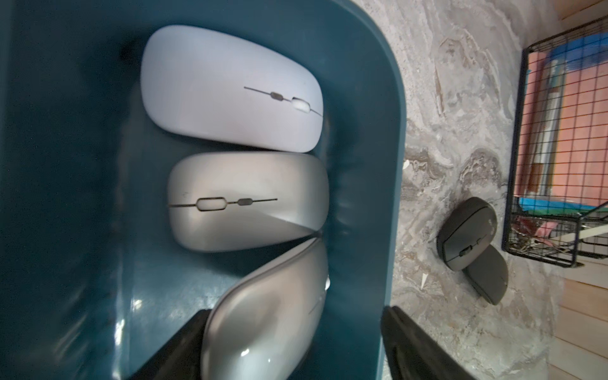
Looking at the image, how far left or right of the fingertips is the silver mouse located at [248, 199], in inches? left 1.2 in
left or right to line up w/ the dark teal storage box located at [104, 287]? left
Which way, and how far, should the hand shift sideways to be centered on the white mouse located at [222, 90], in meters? left 0.042 m
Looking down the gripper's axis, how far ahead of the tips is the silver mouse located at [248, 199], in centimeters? roughly 4.9 cm
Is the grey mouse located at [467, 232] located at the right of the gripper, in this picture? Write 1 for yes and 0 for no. 1
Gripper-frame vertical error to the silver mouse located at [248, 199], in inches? up 1.1 in
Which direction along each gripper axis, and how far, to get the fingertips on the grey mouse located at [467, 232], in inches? right 7.7 in / down 2.4 in / forward 5.4 in
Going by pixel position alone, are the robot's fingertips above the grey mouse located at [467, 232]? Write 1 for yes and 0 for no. 0
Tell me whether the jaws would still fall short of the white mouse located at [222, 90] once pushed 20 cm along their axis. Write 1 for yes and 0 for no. 0
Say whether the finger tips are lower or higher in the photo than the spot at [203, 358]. higher
